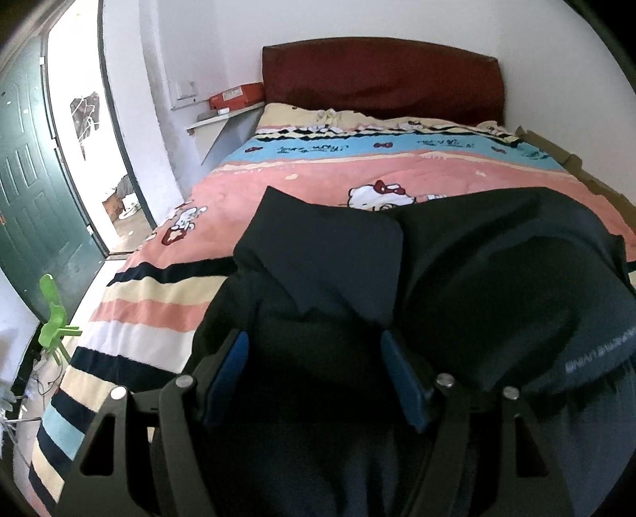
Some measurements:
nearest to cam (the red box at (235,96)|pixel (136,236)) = The red box at (235,96).
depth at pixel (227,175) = 0.692 m.
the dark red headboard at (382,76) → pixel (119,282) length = 1.469 m.
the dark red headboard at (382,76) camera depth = 1.004 m.
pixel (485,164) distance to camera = 0.637 m.
